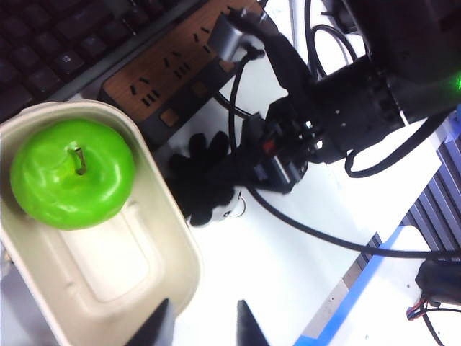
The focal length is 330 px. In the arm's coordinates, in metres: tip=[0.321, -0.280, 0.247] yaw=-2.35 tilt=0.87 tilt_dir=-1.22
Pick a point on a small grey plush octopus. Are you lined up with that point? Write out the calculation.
Small grey plush octopus: at (204, 184)
Going straight down, the gripper lands at: (110, 273)
Offset right in the picture ≈ 0.064 m
Offset up in the picture ≈ 0.077 m
Picture right, in the arm's axes = (cos(yaw), sin(yaw)) = (cos(-2.35), sin(-2.35)) = (-0.703, -0.711)
Picture up, in the arm's axes = (-sin(yaw), cos(yaw)) = (0.711, -0.703)
Move = offset right × picture right + offset up × picture up = 0.064 × (-0.703, -0.711) + 0.077 × (0.711, -0.703) = (0.010, -0.100) m
Goal = tip + move = (0.321, -0.280) + (0.010, -0.100) = (0.331, -0.380) m
Distance to move = √(0.010² + (-0.100)²) = 0.100 m
Lined up (within 0.02 m)? 0.100 ≥ 0.02, so no
